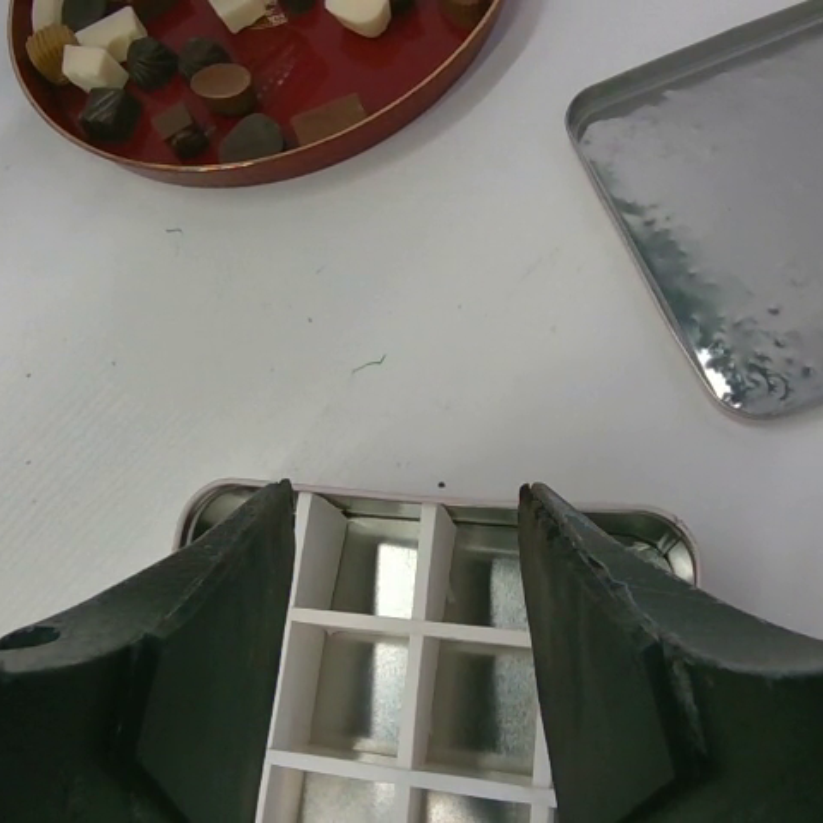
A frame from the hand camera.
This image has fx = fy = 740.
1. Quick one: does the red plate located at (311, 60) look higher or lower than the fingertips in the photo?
The red plate located at (311, 60) is higher in the photo.
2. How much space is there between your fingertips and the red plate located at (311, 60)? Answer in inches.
The fingertips are 13.2 inches from the red plate.
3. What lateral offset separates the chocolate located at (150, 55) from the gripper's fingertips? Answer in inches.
Just about 5.6 inches left.
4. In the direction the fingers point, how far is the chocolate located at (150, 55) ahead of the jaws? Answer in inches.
Estimated 12.9 inches.
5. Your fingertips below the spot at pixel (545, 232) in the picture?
Yes.
